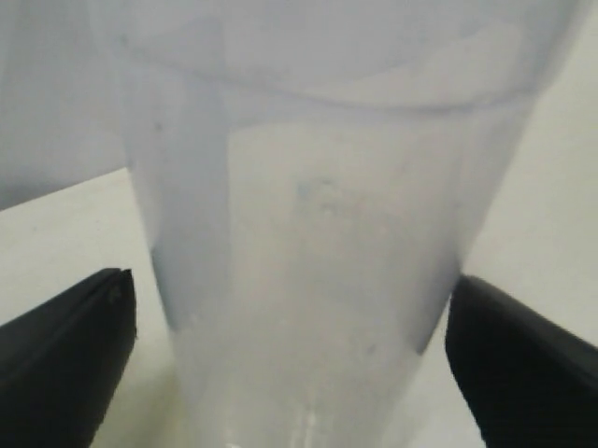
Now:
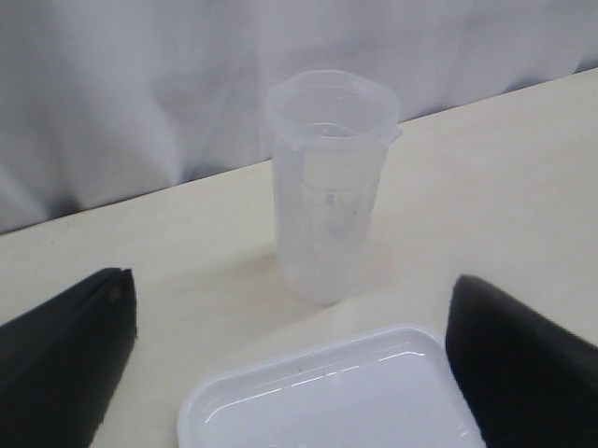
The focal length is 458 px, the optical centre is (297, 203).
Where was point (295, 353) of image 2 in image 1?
out of view
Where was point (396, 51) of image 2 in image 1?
out of view
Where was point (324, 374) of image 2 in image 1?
out of view
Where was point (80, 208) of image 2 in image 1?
out of view
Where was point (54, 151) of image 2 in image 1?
out of view
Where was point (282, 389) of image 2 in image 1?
out of view
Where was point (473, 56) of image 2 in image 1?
out of view
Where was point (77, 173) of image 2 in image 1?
out of view
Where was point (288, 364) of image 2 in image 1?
out of view
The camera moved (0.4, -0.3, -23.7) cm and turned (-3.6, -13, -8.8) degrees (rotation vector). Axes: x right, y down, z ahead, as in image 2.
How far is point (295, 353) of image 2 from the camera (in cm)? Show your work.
In image 1: out of view, so can't triangulate
Estimated depth ~ 33.0 cm
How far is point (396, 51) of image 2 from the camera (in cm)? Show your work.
In image 1: out of view, so can't triangulate
Estimated depth ~ 51.1 cm
